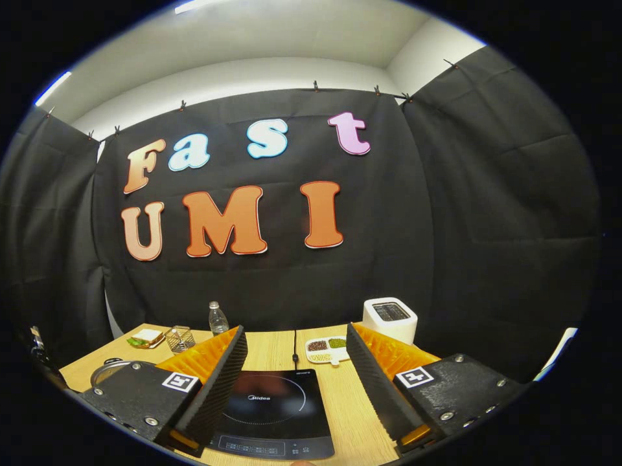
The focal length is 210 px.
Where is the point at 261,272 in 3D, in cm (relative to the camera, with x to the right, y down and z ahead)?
(-20.6, 19.0, 84.2)

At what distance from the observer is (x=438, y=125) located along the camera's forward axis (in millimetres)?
807

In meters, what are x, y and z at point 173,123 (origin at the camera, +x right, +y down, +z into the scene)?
(-0.771, -0.735, 0.849)

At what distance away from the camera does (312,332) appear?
2.420ft

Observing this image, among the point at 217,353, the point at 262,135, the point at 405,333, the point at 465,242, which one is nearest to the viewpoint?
the point at 217,353

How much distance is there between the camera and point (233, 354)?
10.1cm

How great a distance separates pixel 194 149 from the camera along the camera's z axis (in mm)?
848

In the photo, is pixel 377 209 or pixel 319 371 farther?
pixel 377 209

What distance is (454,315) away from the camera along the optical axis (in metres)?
0.741

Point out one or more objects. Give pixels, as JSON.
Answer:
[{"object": "cable", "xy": [295, 355]}, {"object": "cooktop", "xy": [268, 411]}]

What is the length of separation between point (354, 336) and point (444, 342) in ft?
3.438

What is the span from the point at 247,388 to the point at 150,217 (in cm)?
93.1

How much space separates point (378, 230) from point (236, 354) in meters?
0.872

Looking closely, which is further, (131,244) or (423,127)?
(423,127)

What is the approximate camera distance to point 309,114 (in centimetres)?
93.0

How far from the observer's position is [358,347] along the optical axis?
11.1 cm

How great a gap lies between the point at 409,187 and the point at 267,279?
83.3 centimetres

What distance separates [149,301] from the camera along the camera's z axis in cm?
77.2
